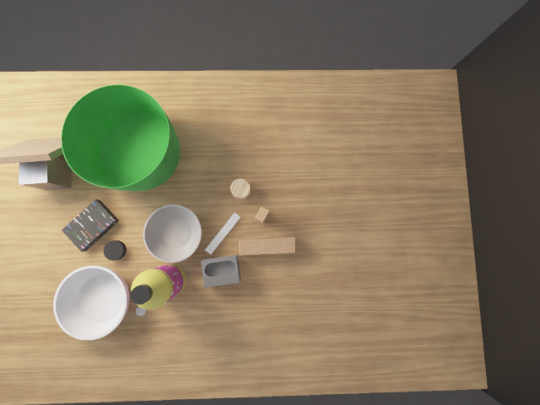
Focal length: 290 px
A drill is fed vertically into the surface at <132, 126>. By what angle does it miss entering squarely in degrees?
0

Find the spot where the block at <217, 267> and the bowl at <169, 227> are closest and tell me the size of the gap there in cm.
2.2

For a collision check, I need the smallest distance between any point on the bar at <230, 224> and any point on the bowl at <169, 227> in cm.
2.4

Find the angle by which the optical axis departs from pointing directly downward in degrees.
7

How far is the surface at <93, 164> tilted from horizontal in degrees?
82

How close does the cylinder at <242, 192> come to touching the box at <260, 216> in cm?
3.9

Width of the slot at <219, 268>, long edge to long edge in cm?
2.7

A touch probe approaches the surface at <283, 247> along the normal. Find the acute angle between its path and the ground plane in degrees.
90

